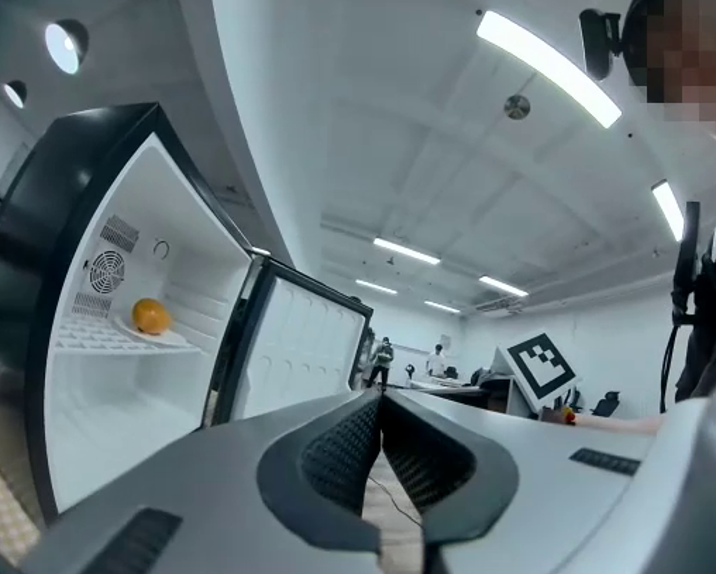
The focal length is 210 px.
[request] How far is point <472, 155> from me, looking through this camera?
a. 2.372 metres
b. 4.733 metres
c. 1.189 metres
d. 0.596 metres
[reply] a.
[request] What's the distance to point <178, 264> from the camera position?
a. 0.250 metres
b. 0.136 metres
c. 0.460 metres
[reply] c.
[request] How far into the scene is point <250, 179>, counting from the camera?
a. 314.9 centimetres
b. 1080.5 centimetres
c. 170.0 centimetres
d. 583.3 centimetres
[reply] c.
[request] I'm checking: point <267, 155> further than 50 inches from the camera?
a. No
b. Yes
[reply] b.
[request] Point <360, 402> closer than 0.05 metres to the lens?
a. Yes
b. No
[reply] b.
